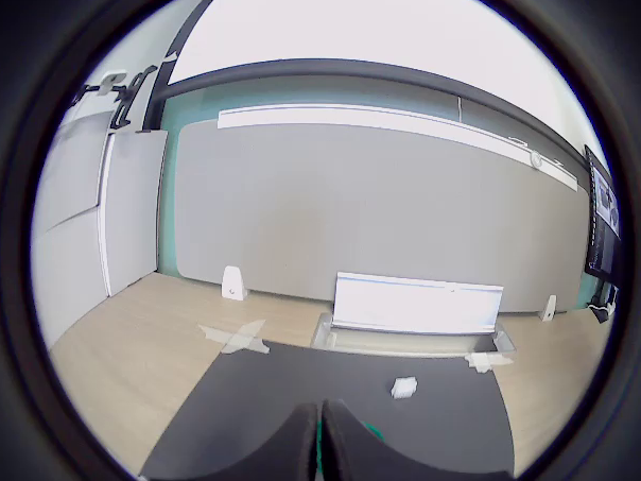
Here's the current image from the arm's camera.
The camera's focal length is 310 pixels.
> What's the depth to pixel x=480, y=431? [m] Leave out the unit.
0.206
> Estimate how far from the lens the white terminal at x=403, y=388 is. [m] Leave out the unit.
0.295
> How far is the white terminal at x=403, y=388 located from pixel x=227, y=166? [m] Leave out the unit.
0.442
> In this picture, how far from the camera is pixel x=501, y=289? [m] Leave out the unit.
0.449
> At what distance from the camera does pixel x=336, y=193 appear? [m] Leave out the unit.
0.472
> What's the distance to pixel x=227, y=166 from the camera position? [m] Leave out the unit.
0.490
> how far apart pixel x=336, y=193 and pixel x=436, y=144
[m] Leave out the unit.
0.184
